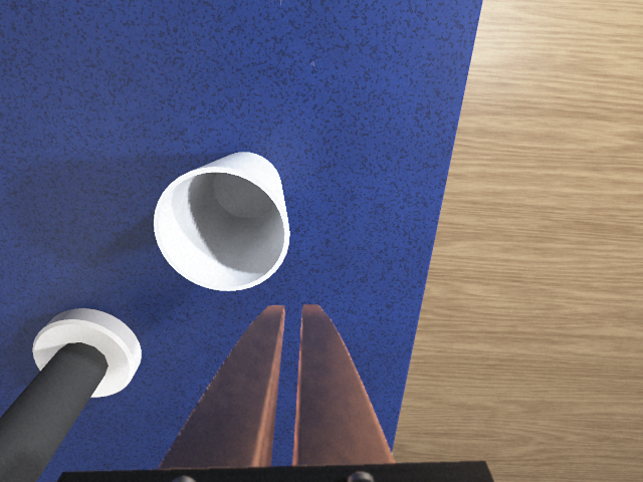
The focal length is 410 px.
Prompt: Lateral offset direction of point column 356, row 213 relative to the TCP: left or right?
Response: right

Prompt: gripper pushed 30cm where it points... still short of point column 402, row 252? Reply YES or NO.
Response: NO

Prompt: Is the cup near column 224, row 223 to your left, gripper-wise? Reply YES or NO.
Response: YES

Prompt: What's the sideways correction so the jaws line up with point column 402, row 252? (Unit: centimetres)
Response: 8.3cm to the right

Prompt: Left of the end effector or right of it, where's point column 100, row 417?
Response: left

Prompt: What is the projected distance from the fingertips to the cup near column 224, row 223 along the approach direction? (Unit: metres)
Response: about 0.166m

